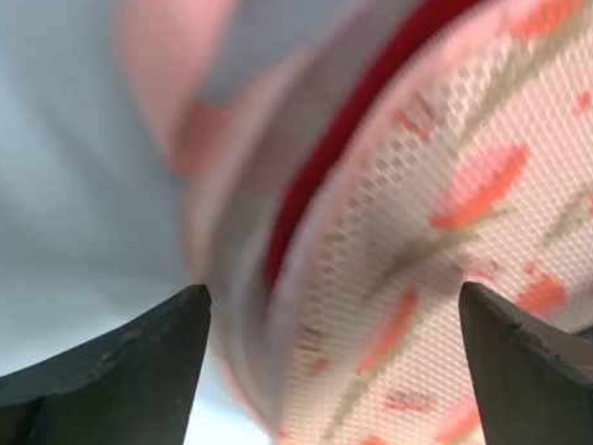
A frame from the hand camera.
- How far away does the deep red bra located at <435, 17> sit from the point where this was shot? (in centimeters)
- Looking through the camera, the deep red bra located at <435, 17> is about 11.7 centimetres away.
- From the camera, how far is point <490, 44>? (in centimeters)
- The z-distance from the camera to point <490, 44> is 11.2 centimetres.
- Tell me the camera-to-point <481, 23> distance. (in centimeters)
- Measured from the camera, point <481, 23> is 11.0 centimetres away.
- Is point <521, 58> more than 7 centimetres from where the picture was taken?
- yes
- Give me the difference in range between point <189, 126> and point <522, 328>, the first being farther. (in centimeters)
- Depth-wise, point <189, 126> exceeds point <522, 328> by 2.1 centimetres.
